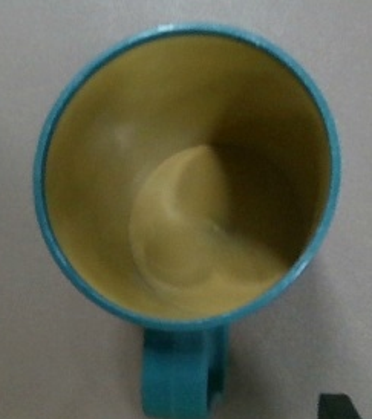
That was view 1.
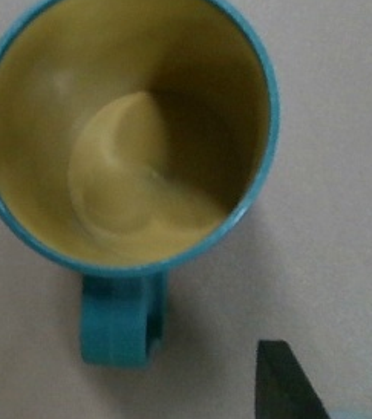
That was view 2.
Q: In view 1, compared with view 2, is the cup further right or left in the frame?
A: right
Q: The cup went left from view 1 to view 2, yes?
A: yes
